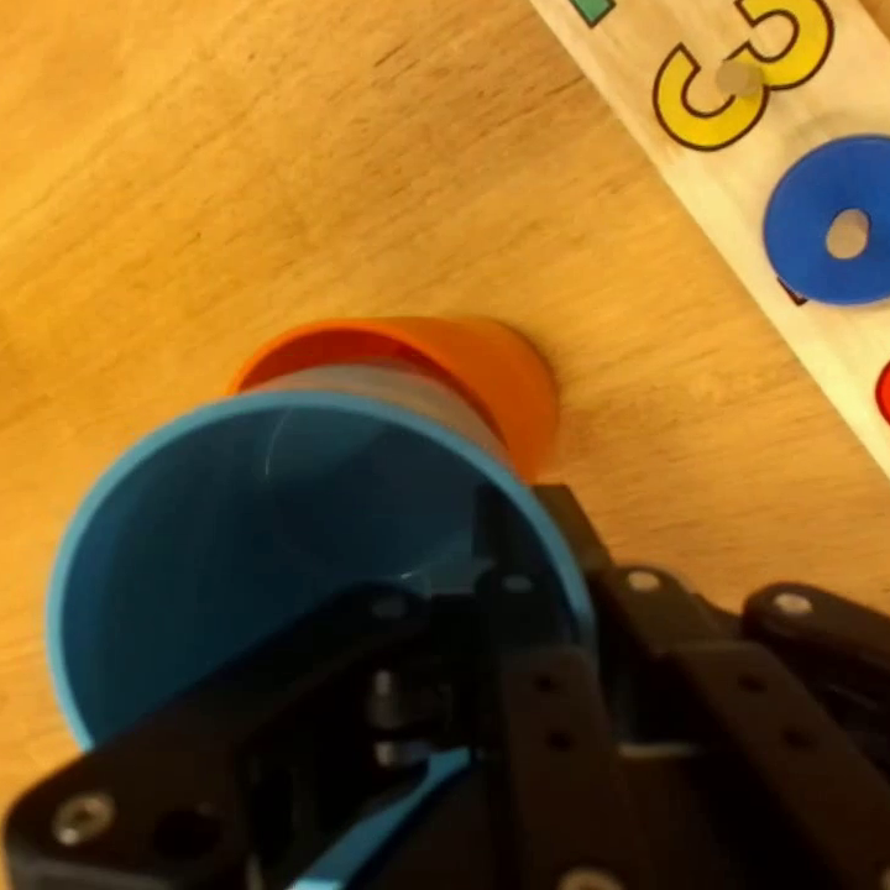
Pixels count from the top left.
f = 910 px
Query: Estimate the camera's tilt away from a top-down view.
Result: 29 deg.
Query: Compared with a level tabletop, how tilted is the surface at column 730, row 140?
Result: 1 deg.
